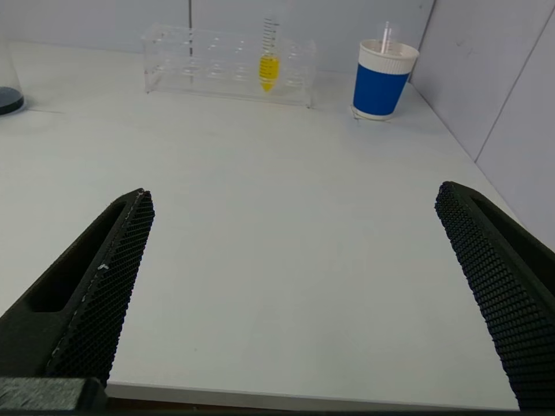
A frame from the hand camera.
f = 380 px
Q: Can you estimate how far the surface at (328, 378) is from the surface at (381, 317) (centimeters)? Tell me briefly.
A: Roughly 6.3 cm.
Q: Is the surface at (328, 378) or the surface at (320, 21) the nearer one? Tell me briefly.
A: Looks like the surface at (328, 378).
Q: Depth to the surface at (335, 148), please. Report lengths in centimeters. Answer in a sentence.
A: The depth is 45.6 cm.
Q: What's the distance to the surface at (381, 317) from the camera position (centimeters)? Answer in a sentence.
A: I'd say 26.4 cm.
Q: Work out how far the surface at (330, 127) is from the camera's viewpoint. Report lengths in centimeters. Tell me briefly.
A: Looks like 49.8 cm.
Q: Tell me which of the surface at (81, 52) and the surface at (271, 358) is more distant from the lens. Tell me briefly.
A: Looks like the surface at (81, 52).
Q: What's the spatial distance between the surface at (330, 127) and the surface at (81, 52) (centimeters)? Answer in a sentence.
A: The distance is about 45.5 cm.
